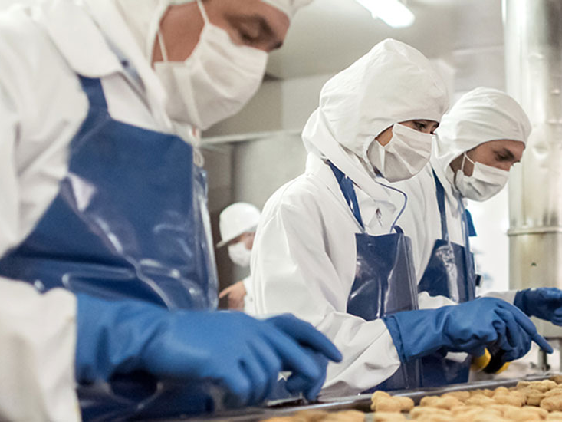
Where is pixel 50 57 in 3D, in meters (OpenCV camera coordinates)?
(-0.30, -0.20, 1.16)

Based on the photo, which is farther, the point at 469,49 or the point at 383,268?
the point at 469,49

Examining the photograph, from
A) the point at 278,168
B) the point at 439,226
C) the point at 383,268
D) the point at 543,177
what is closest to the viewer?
the point at 383,268

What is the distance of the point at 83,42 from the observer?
47.3 inches

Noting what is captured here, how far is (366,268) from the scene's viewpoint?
80.4 inches

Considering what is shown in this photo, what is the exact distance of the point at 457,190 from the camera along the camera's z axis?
2655mm

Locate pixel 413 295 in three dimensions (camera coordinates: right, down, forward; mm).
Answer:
(346, 221, 2151)

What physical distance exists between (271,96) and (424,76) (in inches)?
169

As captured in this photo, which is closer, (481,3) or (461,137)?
(461,137)

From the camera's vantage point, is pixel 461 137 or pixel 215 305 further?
pixel 461 137

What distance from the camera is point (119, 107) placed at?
3.98 feet

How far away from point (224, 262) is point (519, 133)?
371 cm

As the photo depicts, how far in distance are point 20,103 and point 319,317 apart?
0.90 metres

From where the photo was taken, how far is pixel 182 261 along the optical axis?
126 cm

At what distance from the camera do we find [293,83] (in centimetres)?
628

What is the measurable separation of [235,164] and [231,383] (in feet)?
15.8

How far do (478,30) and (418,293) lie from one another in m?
3.35

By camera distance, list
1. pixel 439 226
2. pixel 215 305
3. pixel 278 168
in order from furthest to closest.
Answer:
pixel 278 168 > pixel 439 226 > pixel 215 305

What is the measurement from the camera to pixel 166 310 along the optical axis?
109 centimetres

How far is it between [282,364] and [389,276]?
958 millimetres

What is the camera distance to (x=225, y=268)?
19.8ft

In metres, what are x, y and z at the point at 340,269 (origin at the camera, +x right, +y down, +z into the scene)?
(0.14, 0.14, 2.00)

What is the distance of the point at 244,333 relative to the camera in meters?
1.09
